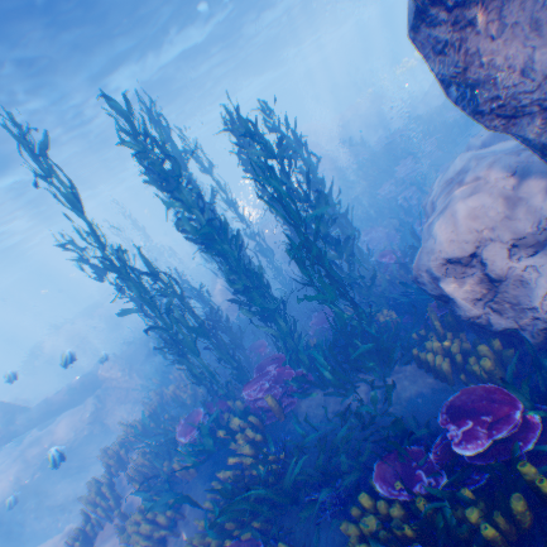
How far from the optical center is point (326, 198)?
900 centimetres

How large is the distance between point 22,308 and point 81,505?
156ft

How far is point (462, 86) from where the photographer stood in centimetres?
570

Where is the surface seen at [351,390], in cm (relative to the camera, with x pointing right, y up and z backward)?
(147, -222, -738)

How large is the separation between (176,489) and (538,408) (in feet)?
25.5

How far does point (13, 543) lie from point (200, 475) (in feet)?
54.6

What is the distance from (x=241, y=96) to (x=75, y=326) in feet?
121

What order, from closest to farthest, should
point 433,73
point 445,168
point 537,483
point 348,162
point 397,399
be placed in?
1. point 537,483
2. point 433,73
3. point 397,399
4. point 445,168
5. point 348,162

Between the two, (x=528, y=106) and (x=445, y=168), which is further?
(x=445, y=168)

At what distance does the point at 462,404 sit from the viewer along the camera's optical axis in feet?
15.7

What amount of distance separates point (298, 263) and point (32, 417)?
1709 cm

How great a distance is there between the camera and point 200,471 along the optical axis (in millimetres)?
8855

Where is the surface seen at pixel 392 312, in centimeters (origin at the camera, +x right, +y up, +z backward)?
(269, -91, -901)

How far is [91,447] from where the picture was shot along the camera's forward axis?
19.6 metres

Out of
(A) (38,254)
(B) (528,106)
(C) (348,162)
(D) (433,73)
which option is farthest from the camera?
(A) (38,254)

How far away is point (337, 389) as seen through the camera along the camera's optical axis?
778cm

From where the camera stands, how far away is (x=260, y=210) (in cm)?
3971

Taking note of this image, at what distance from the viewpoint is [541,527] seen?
3.87m

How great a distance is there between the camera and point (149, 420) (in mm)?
12304

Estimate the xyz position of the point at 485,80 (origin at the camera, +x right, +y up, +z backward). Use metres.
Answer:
(2.83, 2.54, -5.52)

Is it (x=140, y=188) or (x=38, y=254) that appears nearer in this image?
(x=38, y=254)

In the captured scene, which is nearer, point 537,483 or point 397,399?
point 537,483

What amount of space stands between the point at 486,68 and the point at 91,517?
12457mm
